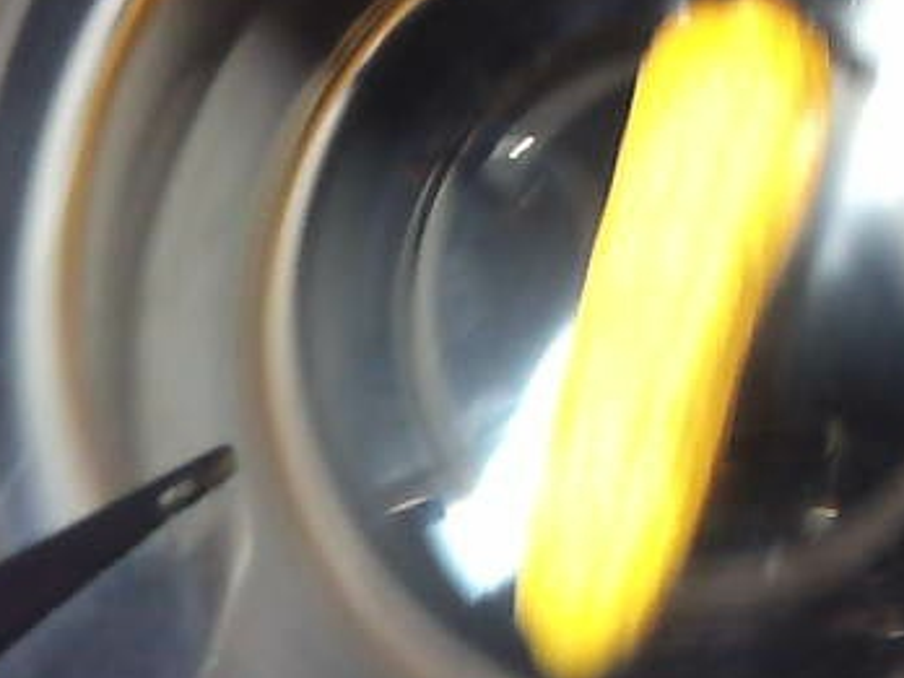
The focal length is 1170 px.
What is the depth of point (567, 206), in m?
0.291
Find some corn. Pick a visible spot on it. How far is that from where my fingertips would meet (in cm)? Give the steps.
Where the fingertips would meet: at (612, 477), depth: about 13.4 cm
Corn: at (728, 123), depth: about 22.3 cm
Ahead = object depth - fingertip depth = 22.3 - 13.4 = 8.9 cm
Right of the fingertips: about 2.2 cm
Down from the fingertips: about -5.0 cm
Distance = sqrt(ahead^2 + right^2 + down^2) = sqrt(8.9^2 + 2.2^2 + (-5.0)^2) = 10.4 cm
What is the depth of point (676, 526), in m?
0.215
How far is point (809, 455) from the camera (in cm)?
27.3
